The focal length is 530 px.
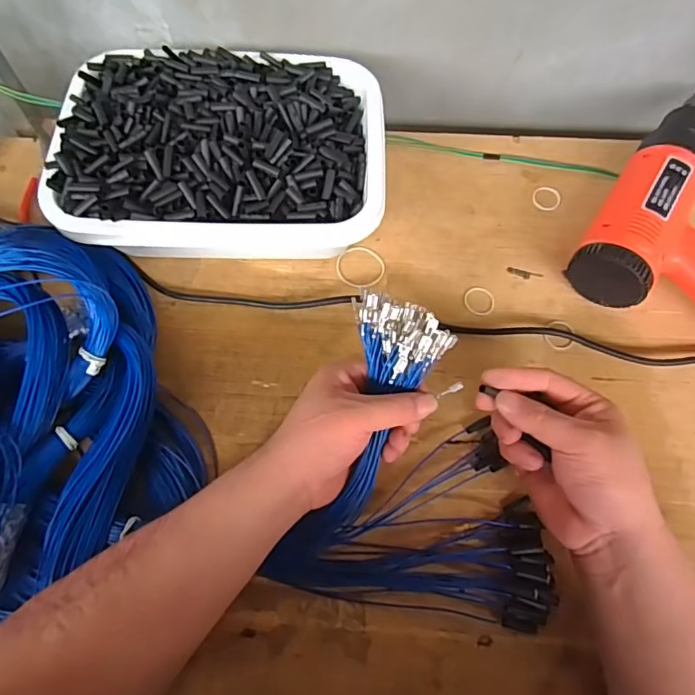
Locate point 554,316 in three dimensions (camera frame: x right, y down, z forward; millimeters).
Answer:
(198, -29, 503)

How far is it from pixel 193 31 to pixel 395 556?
1.833 feet

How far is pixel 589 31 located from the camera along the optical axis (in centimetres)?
53.6

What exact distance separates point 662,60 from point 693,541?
486 mm

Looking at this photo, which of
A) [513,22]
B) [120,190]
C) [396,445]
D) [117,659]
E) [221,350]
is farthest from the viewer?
[513,22]

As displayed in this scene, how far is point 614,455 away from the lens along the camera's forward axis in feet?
1.133

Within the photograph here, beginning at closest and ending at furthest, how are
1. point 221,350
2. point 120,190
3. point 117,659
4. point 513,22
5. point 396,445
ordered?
point 117,659
point 396,445
point 120,190
point 221,350
point 513,22

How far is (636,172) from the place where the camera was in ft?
1.610

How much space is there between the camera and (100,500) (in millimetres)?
405

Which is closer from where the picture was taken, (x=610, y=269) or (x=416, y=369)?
(x=416, y=369)

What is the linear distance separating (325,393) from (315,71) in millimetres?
325

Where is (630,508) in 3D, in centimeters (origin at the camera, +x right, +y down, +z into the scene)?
(18.2, 10.3, 33.7)

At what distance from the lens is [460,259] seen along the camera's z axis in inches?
20.68

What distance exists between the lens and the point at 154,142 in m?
0.456

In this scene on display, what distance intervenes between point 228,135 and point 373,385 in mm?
258

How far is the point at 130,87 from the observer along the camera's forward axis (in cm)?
48.3

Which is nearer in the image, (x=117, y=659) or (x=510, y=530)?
(x=117, y=659)

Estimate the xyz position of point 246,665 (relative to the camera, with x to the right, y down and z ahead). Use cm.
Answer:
(-7.5, 23.5, 39.0)

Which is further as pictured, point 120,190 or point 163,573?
point 120,190

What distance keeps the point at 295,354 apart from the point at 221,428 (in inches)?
3.67

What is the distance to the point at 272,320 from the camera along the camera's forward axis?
49.8cm

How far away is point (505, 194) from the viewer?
0.559 metres

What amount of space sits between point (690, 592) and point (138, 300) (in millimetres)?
485
